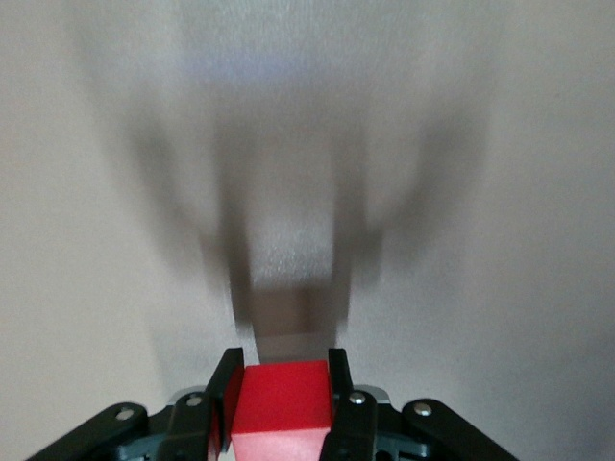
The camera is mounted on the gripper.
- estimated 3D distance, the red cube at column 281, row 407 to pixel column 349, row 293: 0.05 meters.
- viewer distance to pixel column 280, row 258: 0.16 meters.
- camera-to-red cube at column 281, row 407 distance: 0.13 meters.
